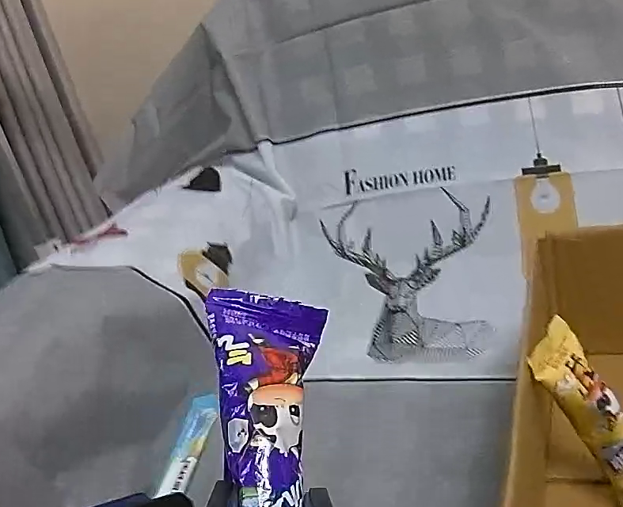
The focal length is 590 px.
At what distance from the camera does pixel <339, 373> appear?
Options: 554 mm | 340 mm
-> 554 mm
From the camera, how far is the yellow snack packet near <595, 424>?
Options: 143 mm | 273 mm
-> 273 mm
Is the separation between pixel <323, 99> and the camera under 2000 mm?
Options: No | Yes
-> Yes
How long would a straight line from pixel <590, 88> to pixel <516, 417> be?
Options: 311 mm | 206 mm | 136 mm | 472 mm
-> 472 mm
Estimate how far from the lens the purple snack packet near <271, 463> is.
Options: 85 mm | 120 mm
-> 120 mm
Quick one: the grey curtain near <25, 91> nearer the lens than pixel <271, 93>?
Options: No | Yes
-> No
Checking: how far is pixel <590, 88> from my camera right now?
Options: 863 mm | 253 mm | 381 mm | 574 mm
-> 574 mm
